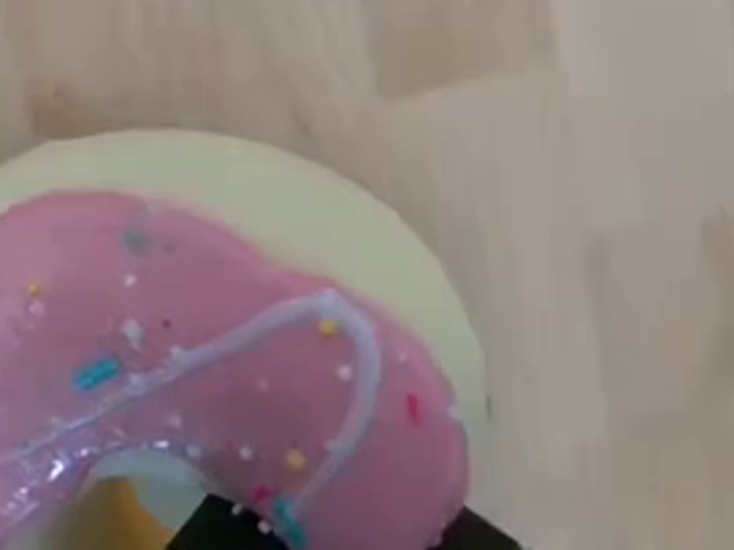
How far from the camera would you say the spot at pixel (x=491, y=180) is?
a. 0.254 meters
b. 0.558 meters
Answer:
a. 0.254 meters
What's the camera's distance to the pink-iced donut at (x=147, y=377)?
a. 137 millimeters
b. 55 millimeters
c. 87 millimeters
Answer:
c. 87 millimeters
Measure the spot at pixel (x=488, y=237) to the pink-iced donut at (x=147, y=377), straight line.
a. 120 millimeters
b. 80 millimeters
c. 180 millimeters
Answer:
c. 180 millimeters
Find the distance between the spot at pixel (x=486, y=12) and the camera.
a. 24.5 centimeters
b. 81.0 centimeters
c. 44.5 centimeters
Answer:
a. 24.5 centimeters
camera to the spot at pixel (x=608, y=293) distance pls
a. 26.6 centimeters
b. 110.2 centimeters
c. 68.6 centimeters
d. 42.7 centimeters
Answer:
a. 26.6 centimeters
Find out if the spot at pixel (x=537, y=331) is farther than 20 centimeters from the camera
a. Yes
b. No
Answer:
a. Yes
